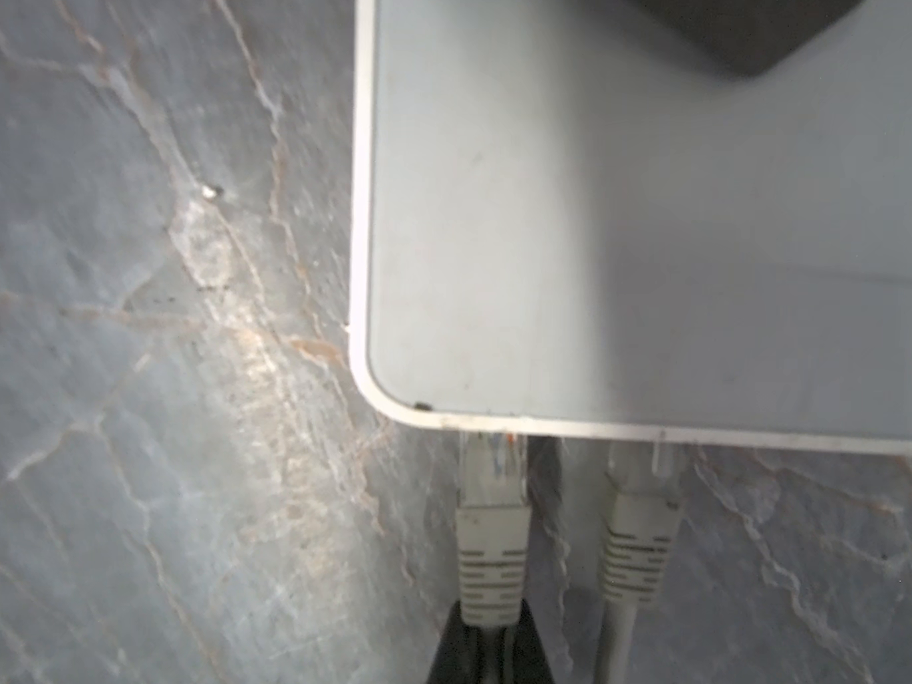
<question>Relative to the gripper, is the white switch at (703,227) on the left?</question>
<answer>No.</answer>
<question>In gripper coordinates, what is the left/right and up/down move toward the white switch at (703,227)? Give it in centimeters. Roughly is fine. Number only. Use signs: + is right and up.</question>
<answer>4, 7</answer>
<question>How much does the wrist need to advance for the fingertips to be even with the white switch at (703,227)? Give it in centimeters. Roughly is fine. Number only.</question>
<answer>1</answer>
